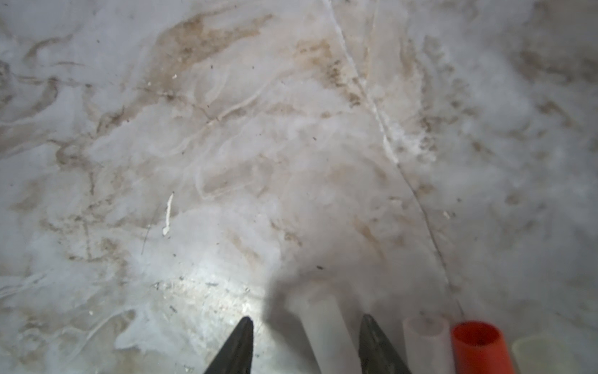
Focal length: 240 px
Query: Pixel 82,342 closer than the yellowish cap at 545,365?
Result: no
